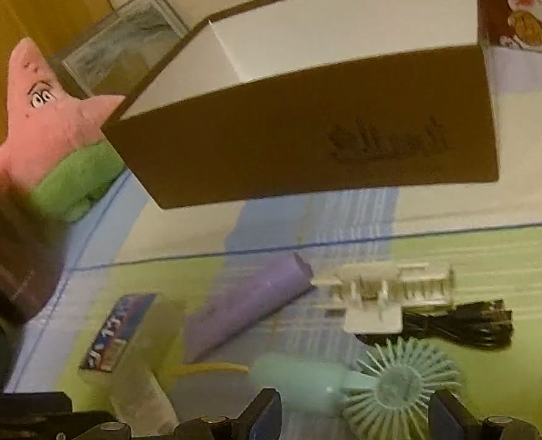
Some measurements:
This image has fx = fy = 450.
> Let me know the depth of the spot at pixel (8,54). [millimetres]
562 mm
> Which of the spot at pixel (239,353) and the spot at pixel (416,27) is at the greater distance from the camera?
the spot at pixel (416,27)
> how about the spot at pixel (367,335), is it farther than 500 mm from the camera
no
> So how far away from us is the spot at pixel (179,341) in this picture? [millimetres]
353 mm
